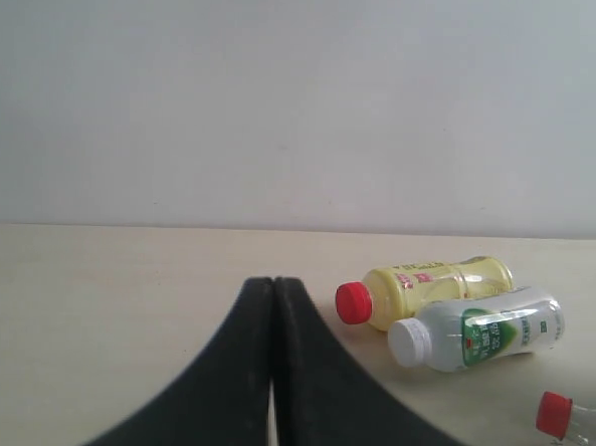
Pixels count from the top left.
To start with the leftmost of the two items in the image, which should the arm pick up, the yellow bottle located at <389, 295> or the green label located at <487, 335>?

the yellow bottle

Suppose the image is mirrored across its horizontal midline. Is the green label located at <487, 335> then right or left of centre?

right

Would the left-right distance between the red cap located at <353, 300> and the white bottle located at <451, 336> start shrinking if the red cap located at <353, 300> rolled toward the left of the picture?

no

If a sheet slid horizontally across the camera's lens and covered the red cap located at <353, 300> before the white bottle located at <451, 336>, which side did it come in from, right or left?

left

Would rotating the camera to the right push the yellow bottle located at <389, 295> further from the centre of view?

no

